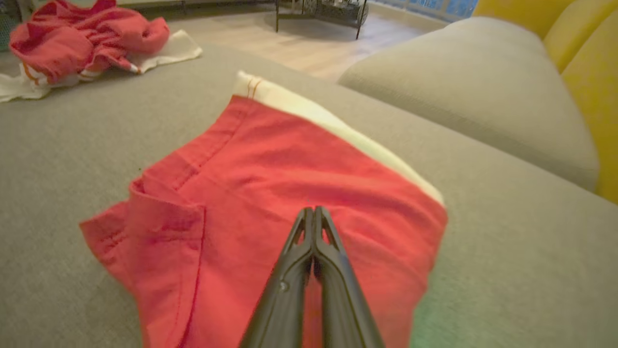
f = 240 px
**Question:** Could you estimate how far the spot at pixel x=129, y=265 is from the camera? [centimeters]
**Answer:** 11

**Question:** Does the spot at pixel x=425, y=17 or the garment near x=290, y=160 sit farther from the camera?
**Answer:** spot at pixel x=425, y=17

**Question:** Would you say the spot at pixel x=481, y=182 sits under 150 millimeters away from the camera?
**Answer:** No

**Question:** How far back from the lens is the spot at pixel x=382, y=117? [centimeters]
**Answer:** 29

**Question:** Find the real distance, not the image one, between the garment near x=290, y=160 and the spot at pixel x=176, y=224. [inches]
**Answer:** 3

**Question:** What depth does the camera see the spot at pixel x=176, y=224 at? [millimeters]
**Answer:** 116

